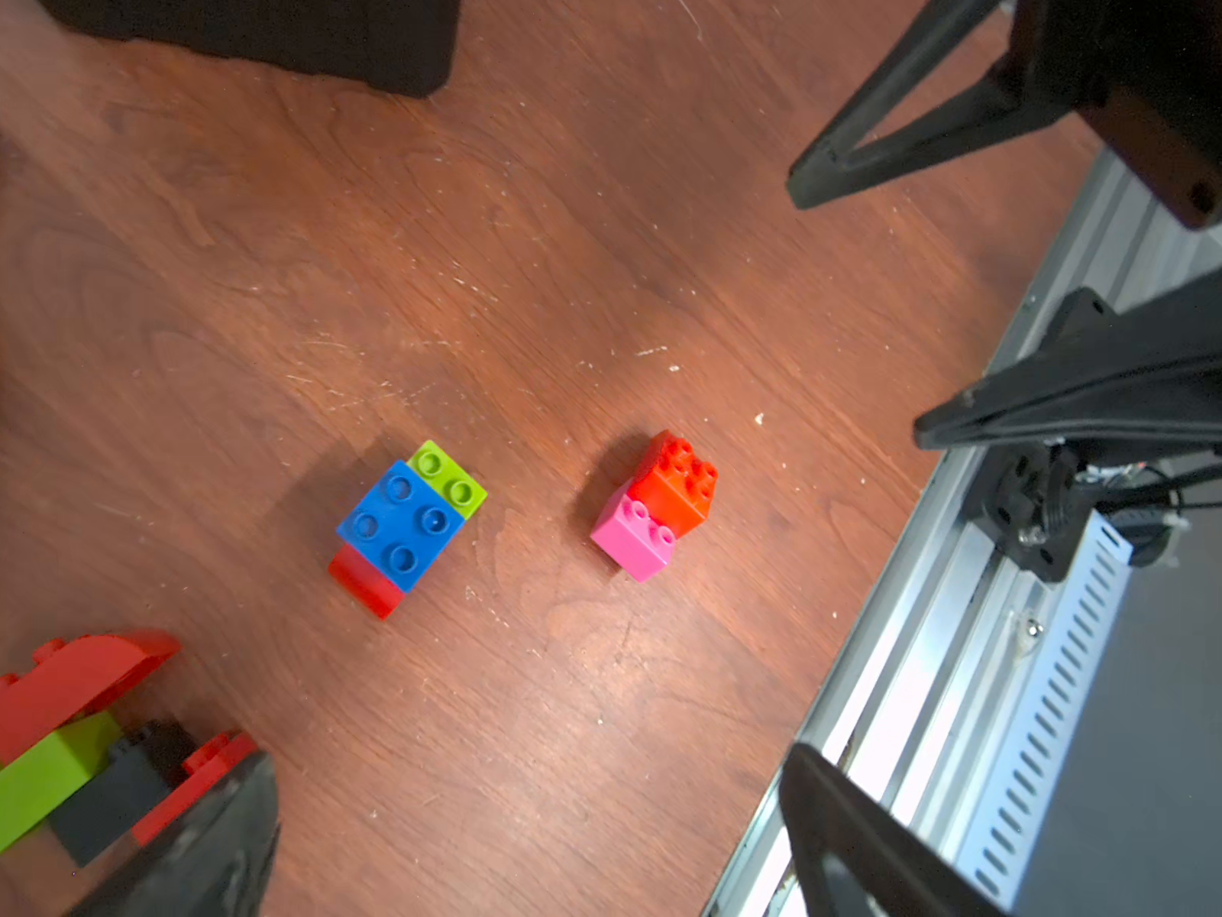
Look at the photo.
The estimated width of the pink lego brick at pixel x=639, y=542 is 24 millimeters.
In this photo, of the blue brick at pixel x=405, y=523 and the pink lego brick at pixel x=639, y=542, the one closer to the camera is the blue brick.
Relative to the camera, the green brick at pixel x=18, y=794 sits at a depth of 159 millimeters.
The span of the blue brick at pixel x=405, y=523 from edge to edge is 31 millimeters.
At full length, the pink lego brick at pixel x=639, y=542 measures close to 36 millimeters.
